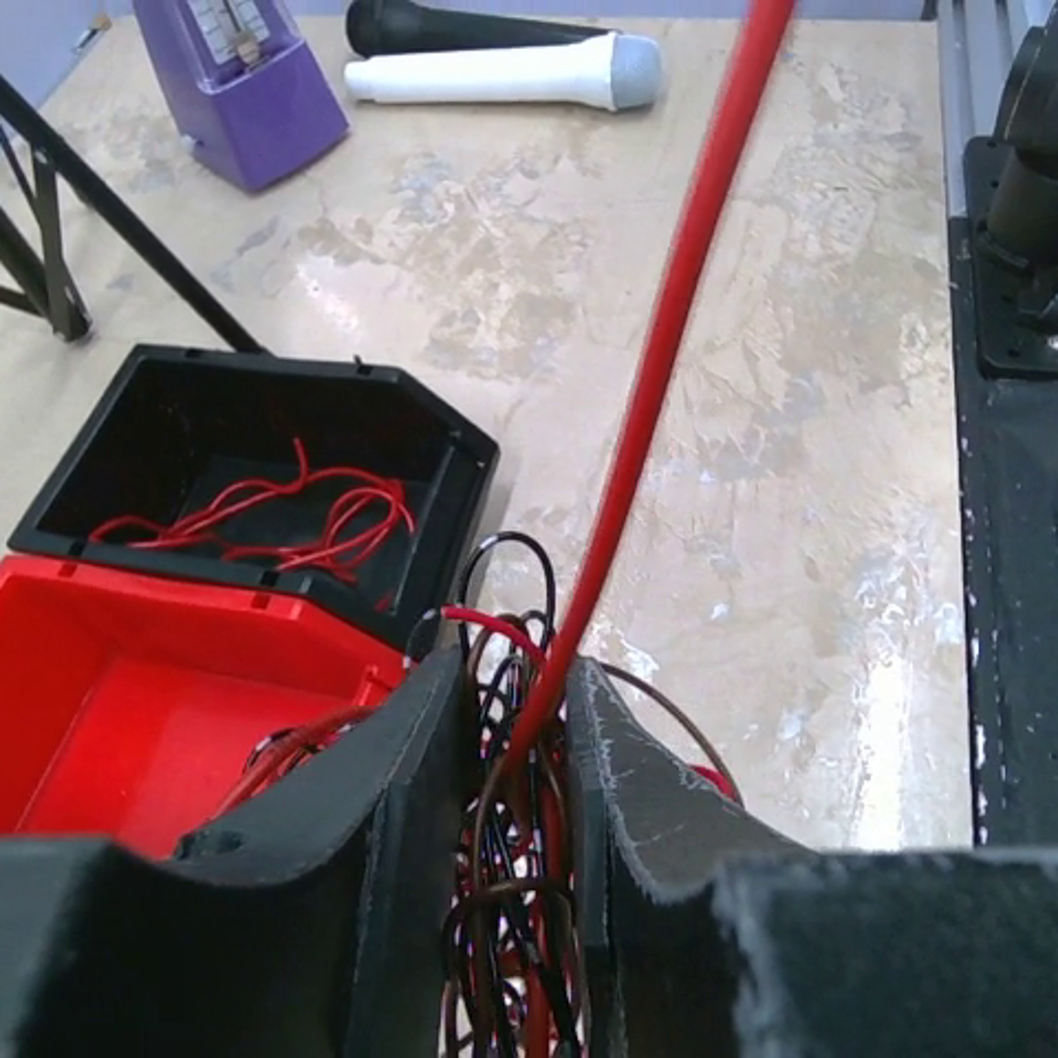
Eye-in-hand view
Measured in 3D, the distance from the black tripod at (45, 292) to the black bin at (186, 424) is 14.7 centimeters.
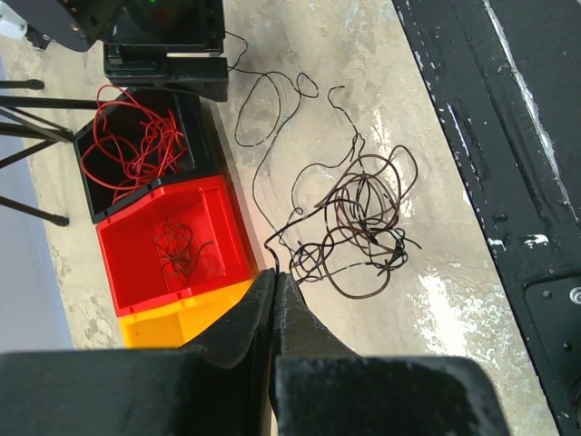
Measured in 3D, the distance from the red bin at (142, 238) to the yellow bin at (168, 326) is 12.4 centimeters.
